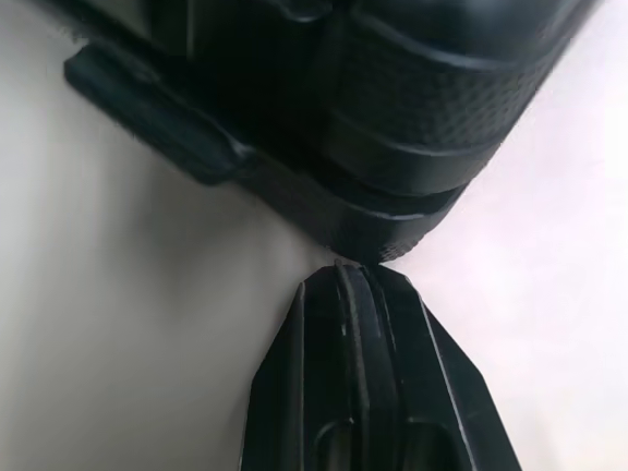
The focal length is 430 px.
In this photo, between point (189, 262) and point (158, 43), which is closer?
point (158, 43)

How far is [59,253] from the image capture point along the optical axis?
8.9 centimetres

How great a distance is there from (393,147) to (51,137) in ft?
0.253

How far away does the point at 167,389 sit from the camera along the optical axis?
0.085 meters

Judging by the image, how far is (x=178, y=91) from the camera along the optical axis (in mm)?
62

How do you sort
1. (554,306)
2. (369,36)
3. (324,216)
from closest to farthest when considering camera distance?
(369,36)
(324,216)
(554,306)

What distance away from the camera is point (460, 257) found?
0.316ft

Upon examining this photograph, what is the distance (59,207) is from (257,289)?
0.045 metres

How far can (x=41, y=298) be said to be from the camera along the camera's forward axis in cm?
8.7

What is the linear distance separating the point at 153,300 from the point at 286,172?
42mm

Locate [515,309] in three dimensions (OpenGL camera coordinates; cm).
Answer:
(4.5, -1.7, -9.4)

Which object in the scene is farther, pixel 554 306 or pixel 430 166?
pixel 554 306

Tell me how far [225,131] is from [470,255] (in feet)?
0.206

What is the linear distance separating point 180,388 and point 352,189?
0.176ft

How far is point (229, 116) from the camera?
0.063 meters

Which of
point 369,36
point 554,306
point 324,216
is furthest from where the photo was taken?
point 554,306

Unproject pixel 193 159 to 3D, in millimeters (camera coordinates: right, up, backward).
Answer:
(-17, 11, -61)

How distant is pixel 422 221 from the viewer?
0.069 m

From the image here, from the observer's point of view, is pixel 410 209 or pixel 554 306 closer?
pixel 410 209

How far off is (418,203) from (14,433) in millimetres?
84

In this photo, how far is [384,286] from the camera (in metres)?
0.078

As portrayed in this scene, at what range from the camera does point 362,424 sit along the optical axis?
57mm

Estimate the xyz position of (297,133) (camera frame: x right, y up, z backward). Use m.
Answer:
(-0.003, 0.015, -0.062)
